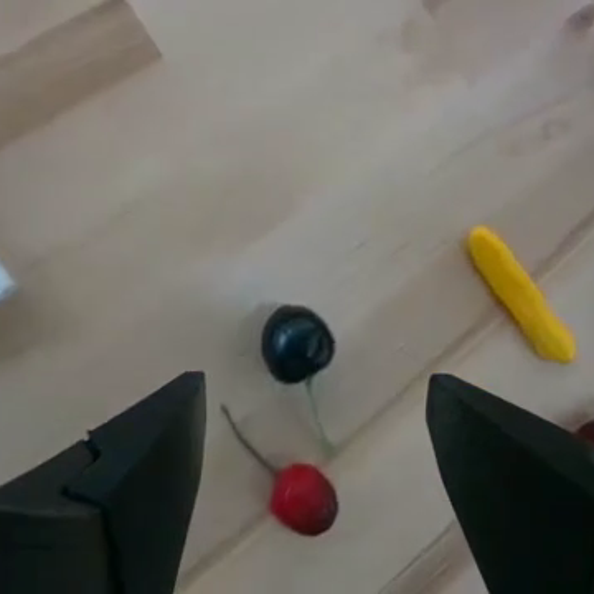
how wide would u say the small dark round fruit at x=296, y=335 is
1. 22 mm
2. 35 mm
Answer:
1
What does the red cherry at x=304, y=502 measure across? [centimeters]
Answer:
2.1 cm
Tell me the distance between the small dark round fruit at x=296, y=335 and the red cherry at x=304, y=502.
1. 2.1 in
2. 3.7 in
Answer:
1
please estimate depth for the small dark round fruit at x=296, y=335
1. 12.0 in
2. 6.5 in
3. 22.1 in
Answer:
2
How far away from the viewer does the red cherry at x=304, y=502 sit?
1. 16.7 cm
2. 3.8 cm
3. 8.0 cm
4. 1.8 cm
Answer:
1
